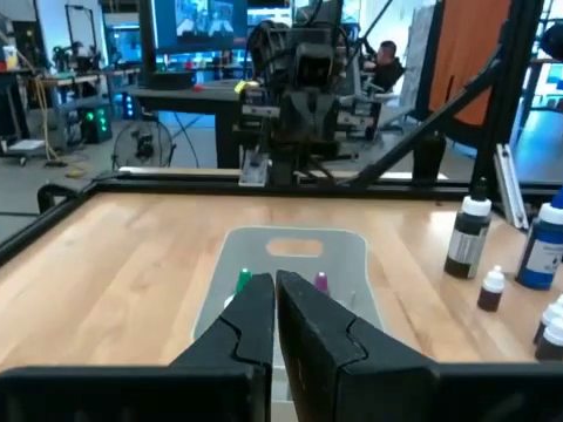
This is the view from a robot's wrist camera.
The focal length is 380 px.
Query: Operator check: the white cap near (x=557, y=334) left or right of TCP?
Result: Confirmed: right.
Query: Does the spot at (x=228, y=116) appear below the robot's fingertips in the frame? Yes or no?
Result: No.
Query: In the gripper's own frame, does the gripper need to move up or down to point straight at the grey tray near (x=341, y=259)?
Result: In the gripper's frame, the vertical direction toward the grey tray near (x=341, y=259) is down.
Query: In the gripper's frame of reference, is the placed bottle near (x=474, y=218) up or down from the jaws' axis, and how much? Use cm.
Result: It's 9.5 cm down in the gripper's frame.
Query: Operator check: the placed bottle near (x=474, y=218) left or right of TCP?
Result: Confirmed: right.
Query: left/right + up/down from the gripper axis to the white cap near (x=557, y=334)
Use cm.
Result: It's 26.2 cm right and 14.9 cm down in the gripper's frame.
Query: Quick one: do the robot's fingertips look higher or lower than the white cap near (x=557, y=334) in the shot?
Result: The robot's fingertips are higher in the shot.
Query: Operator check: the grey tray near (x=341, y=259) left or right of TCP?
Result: Confirmed: right.
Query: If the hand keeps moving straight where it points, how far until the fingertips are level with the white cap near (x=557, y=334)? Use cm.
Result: It's 17.0 cm.
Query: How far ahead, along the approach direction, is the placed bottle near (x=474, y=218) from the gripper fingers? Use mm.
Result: Something like 305 mm.
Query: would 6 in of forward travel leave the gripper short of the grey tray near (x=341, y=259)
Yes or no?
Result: Yes
